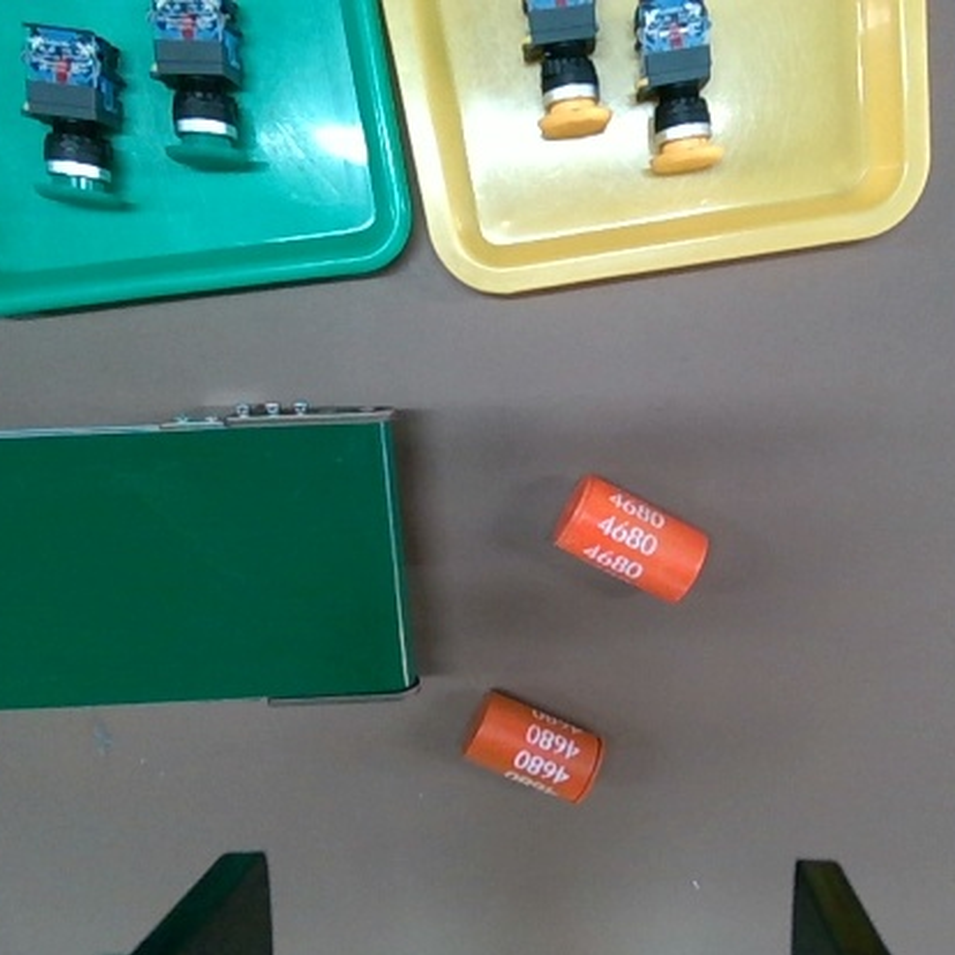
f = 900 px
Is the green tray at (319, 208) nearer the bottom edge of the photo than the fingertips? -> No.
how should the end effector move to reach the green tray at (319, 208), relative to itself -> Left 137 millimeters; up 210 millimeters; forward 344 millimeters.
